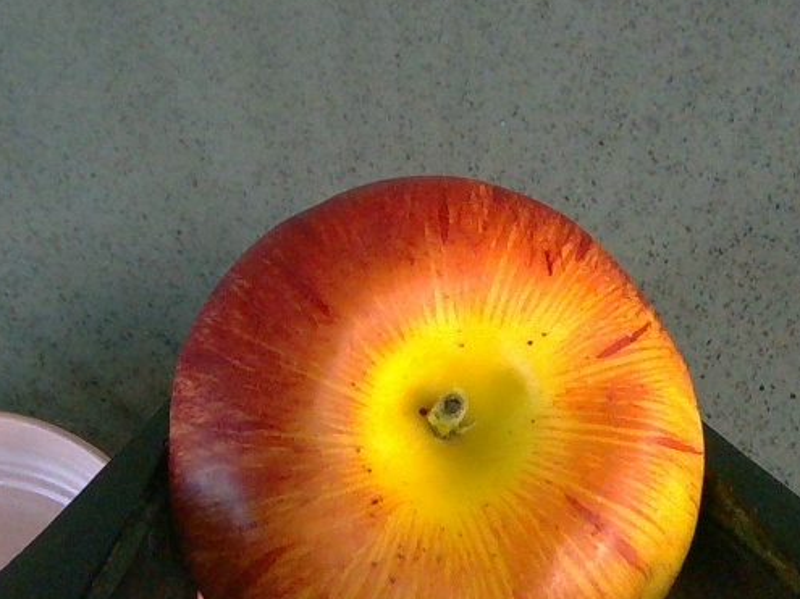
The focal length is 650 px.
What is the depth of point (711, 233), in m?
0.27
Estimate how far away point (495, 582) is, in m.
0.06
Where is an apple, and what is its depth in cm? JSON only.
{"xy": [437, 420], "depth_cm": 7.3}
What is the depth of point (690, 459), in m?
0.07
